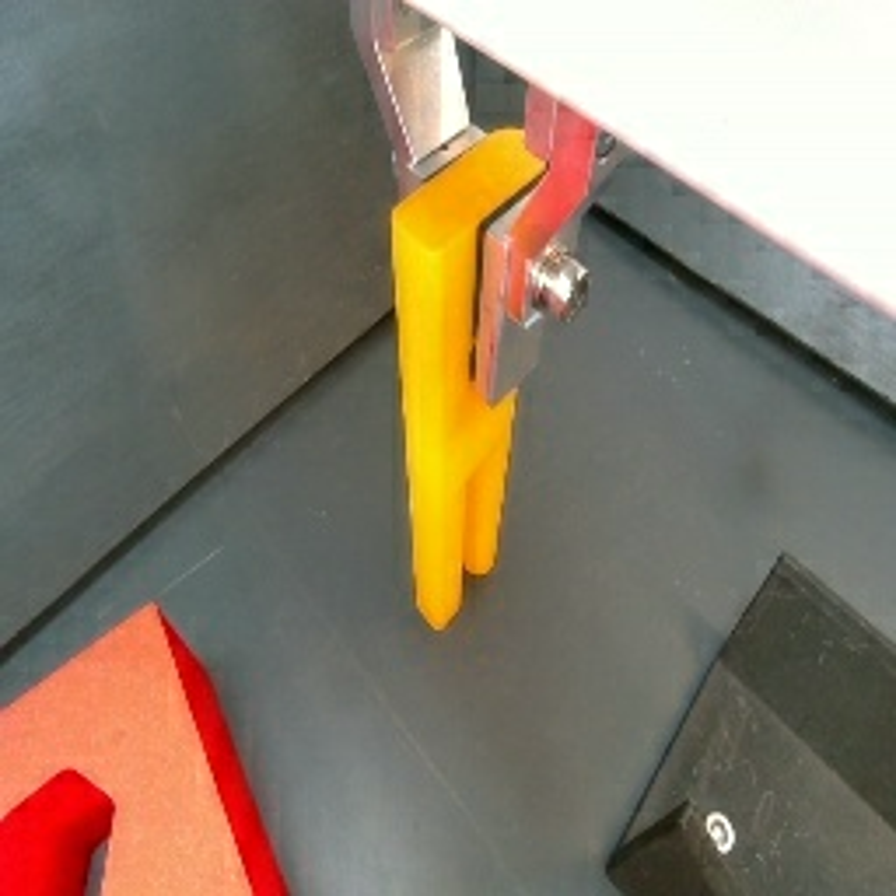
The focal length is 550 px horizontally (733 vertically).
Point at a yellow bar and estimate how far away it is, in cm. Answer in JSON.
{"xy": [460, 446], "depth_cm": 16.5}
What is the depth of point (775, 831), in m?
0.190
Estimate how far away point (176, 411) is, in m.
0.252
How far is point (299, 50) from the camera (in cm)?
27.3
